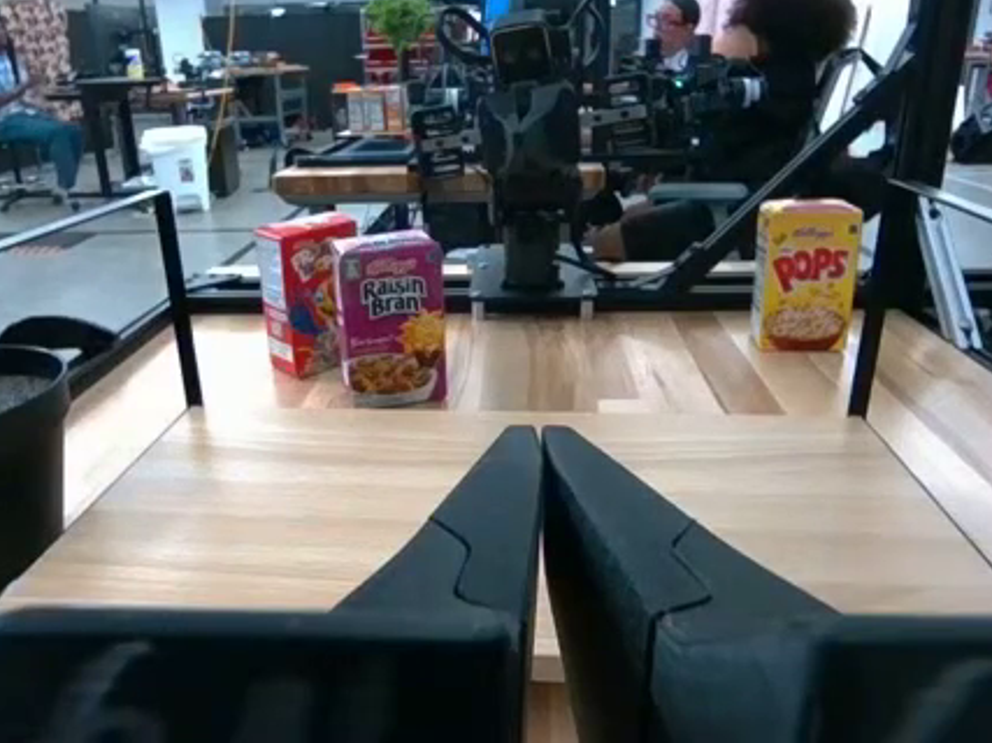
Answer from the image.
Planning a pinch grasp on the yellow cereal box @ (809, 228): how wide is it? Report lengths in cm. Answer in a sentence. Width-wise, the yellow cereal box @ (809, 228) comes in at 7.9 cm.
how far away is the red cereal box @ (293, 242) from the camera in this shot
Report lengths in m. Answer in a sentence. From where the picture was taken, the red cereal box @ (293, 242) is about 0.574 m away.
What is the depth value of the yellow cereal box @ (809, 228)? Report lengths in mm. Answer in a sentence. From where the picture was taken, the yellow cereal box @ (809, 228) is about 605 mm away.
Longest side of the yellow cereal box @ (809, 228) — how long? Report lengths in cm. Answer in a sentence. The object referred to as the yellow cereal box @ (809, 228) is roughly 12.5 cm long.
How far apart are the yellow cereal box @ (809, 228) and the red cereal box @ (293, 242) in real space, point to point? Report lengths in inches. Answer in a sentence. Measured point to point, the yellow cereal box @ (809, 228) and the red cereal box @ (293, 242) are 16.1 in apart.
